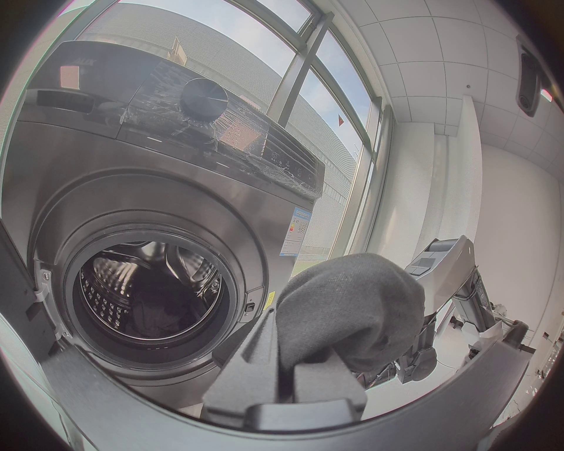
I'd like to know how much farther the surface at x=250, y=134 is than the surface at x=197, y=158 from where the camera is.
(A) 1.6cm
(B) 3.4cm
B
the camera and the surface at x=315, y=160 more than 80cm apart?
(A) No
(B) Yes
A
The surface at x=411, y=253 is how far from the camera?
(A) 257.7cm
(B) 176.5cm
B
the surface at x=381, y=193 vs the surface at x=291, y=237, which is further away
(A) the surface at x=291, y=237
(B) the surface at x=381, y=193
B
